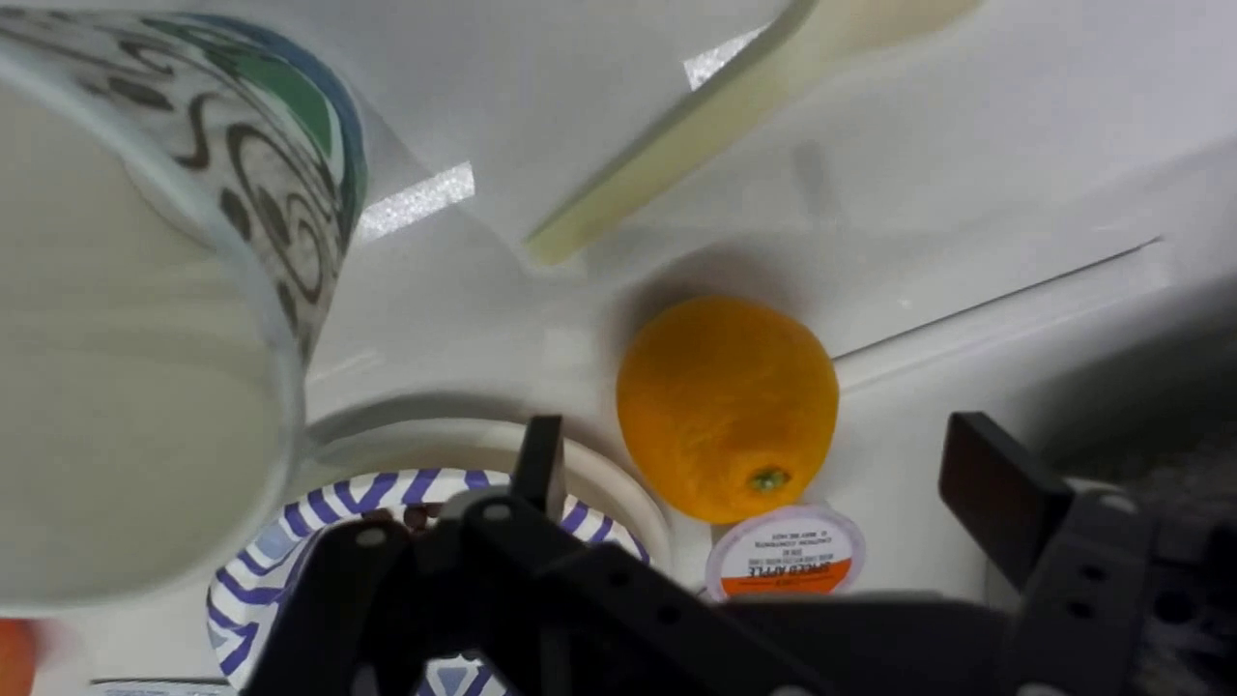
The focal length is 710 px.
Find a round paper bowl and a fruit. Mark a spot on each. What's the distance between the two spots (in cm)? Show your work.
Round paper bowl: pixel (251, 583), depth ≈ 21.7 cm
Fruit: pixel (728, 380), depth ≈ 17.9 cm
Offset across the image ≈ 15.4 cm
Depth offset = 21.7 - 17.9 = 3.8 cm
Total distance = √(offset across the image² + depth offset²) = √(15.4² + 3.8²) = 15.9 cm
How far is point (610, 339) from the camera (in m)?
0.223
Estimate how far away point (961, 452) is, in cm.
15.2
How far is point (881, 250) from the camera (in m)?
0.216
